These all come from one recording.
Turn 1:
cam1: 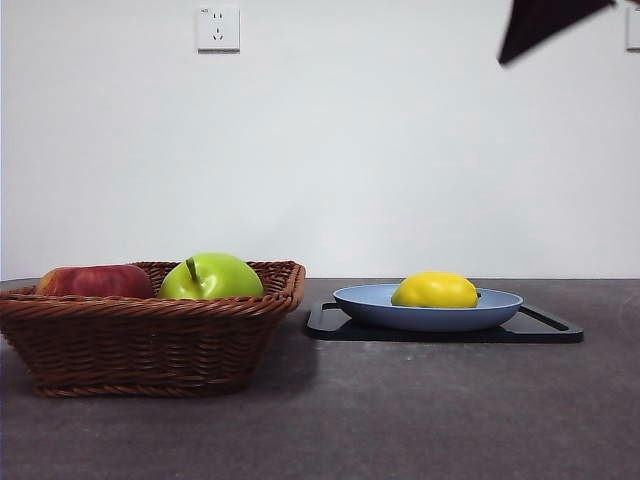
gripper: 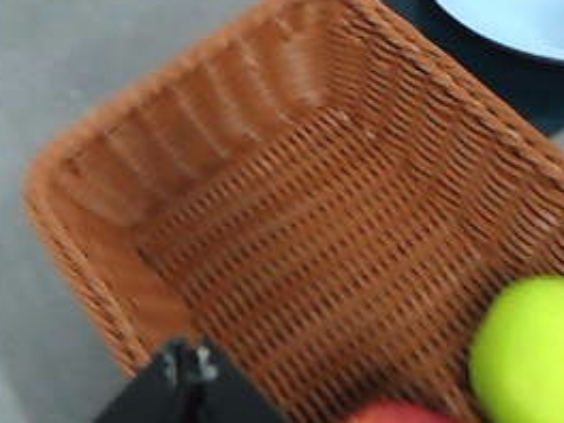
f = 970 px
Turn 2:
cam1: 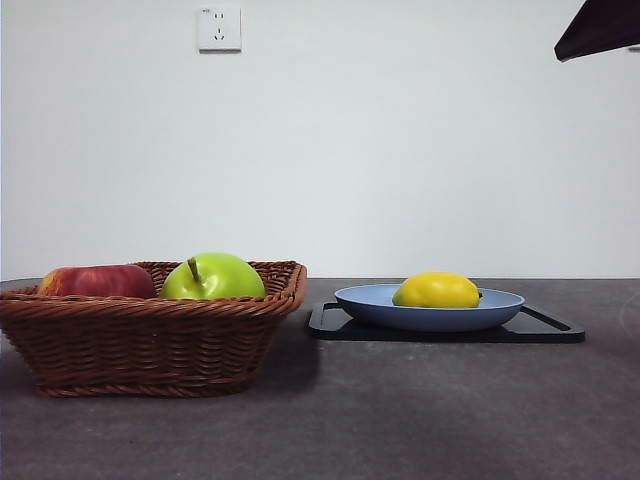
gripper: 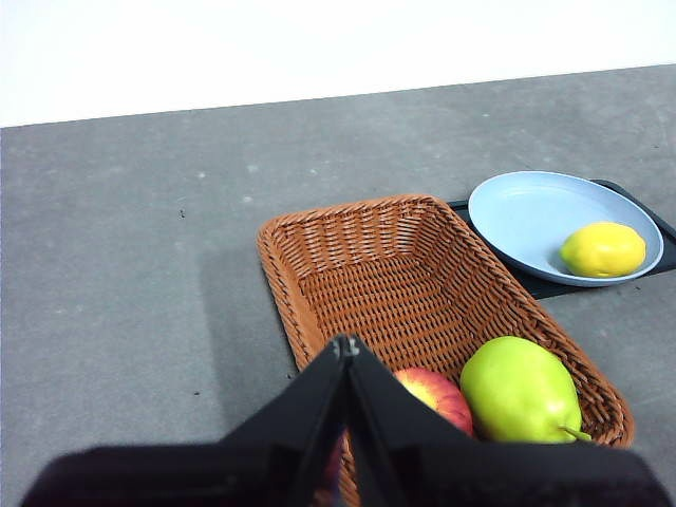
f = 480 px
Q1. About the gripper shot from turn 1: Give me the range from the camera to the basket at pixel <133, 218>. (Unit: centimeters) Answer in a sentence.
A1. The basket at pixel <133, 218> appears at a camera distance of 48.8 cm.

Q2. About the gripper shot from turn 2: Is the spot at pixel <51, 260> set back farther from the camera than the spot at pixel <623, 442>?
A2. yep

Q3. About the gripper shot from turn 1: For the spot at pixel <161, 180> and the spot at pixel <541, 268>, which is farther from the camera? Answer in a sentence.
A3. As for the spot at pixel <161, 180> and the spot at pixel <541, 268>, the farther away is the spot at pixel <161, 180>.

